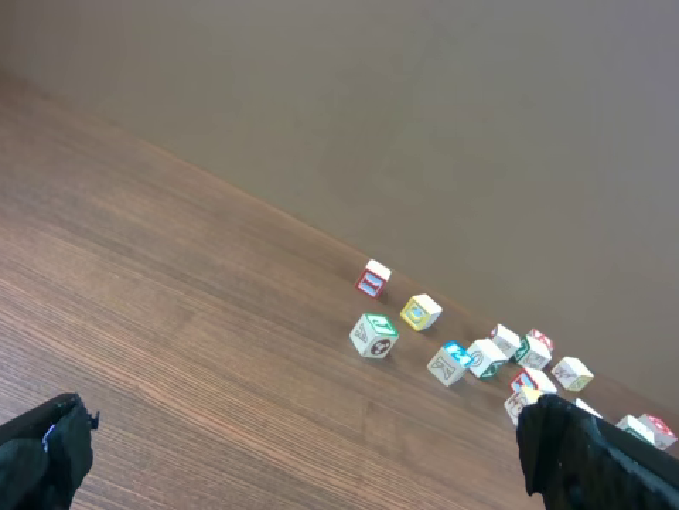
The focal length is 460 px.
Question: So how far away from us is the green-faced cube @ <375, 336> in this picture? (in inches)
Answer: About 16.9 inches.

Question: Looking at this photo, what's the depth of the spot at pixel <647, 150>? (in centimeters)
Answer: I'd estimate 55.2 centimeters.

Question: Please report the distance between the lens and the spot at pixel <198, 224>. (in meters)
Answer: Close to 0.492 meters.

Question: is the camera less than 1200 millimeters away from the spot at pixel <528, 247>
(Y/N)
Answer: Y.

